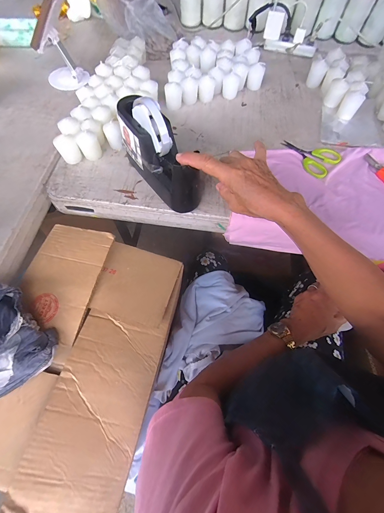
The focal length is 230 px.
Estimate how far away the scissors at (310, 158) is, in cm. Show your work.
Opposite edges: (282, 144), (341, 155)
Real size across the line of sight ≈ 11.8 cm
Apparent size = √((341 - 282)² + (155 - 144)²) = 60 px
Depth = focal length × real size / apparent size = 230 × 11.8 / 60 = 45.2 cm
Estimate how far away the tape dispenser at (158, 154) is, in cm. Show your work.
Opposite edges: (124, 96), (190, 212)
Real size across the line of sight ≈ 21.5 cm
Apparent size = √((190 - 124)² + (212 - 96)²) = 133 px
Depth = focal length × real size / apparent size = 230 × 21.5 / 133 = 37.2 cm
